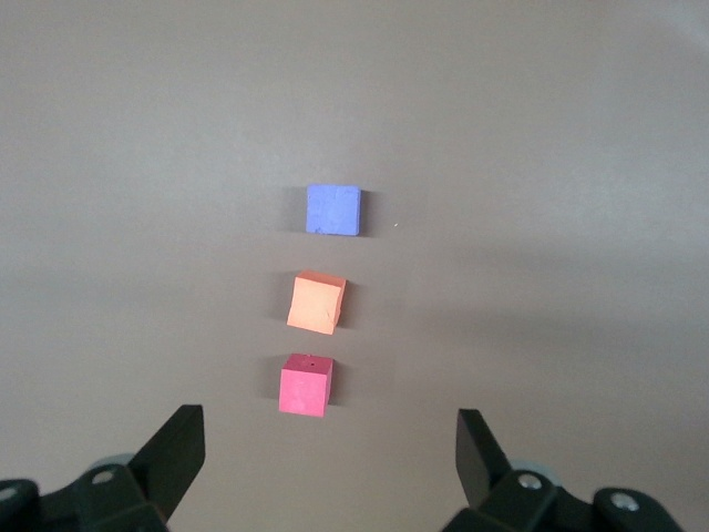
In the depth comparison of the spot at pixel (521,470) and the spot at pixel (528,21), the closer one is the spot at pixel (521,470).
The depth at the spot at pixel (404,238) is 58 cm.
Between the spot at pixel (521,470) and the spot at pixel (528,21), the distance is 57 cm.
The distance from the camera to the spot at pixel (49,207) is 60 cm.
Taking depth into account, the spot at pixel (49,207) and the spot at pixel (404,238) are 50 cm apart.
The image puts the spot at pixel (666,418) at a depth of 59 cm.
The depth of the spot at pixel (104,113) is 58 cm.
